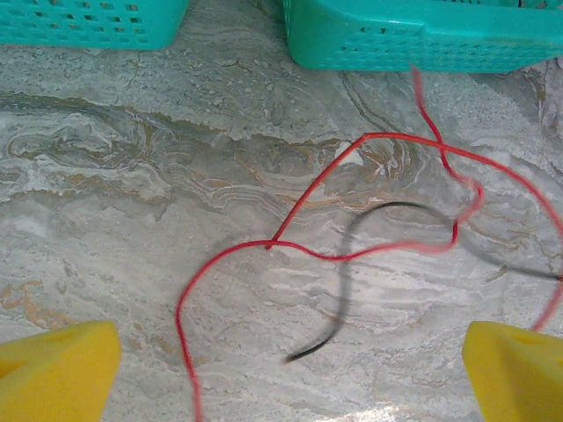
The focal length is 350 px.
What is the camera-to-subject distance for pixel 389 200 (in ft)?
0.816

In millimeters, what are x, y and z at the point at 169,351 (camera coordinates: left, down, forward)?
(68, 81, 199)

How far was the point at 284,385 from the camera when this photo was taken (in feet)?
0.696

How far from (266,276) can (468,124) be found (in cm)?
20.3

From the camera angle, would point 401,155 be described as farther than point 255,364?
Yes

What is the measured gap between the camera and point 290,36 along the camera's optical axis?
22.3cm

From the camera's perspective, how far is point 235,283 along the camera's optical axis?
0.214 meters

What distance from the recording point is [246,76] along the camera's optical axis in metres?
0.236

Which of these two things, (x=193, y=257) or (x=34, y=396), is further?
(x=193, y=257)

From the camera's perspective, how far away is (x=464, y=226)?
26.1cm

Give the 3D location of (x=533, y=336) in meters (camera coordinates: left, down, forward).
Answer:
(-0.058, 0.029, 0.080)

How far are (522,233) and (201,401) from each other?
0.873 feet

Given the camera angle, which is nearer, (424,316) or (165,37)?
(165,37)

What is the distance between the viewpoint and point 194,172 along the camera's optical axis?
0.715 feet

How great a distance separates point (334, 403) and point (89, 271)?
0.556 feet

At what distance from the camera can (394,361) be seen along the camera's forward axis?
232 millimetres

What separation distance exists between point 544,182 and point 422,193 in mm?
120
